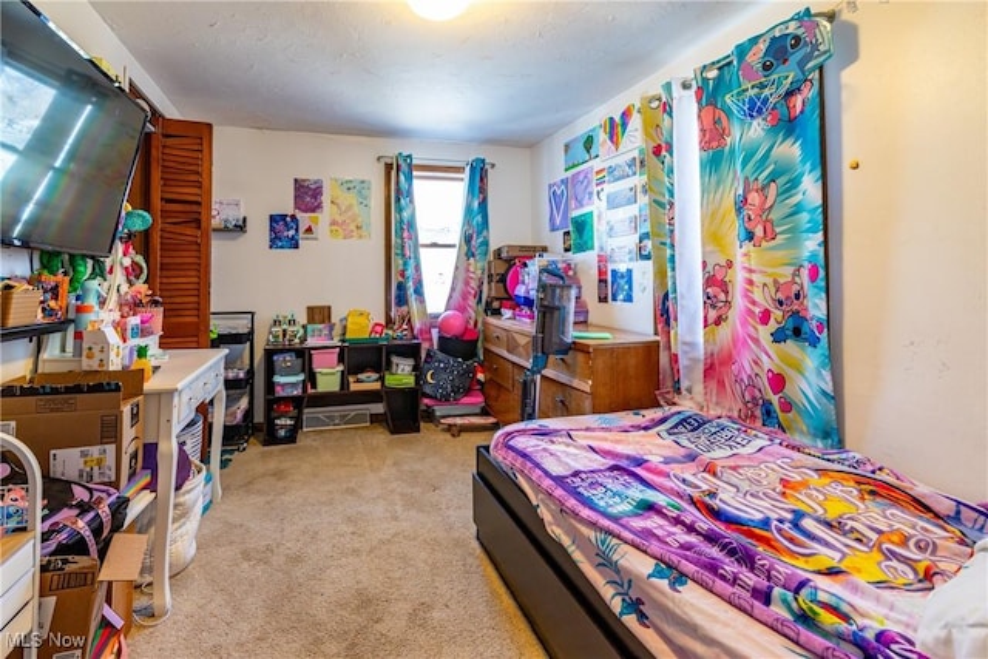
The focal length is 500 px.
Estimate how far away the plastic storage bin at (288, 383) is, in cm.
355.3
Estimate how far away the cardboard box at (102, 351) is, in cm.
167.7
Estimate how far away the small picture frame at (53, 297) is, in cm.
172.4
